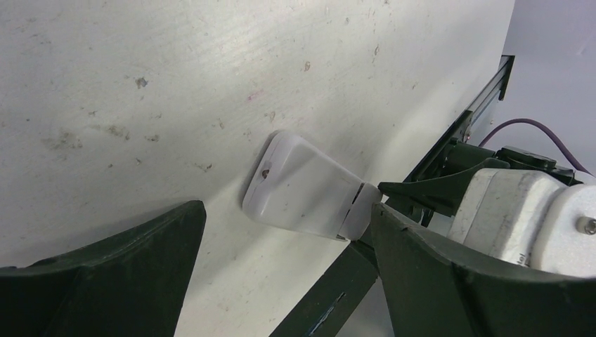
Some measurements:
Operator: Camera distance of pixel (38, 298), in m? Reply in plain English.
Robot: The distance from the camera to pixel (38, 298) is 0.055 m.
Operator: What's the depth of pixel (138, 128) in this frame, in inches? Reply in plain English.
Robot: The z-distance from the camera to pixel (138, 128) is 4.6 in.
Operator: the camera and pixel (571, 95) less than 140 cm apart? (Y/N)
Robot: Y
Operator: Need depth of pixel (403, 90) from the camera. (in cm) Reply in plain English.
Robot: Along the camera's viewing axis, pixel (403, 90) is 28.1 cm out.
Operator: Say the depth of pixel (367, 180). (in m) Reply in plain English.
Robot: From the lens, pixel (367, 180) is about 0.290 m away.
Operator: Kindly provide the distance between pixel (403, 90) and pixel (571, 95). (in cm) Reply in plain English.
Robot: A straight line from pixel (403, 90) to pixel (571, 95) would be 48.9 cm long.
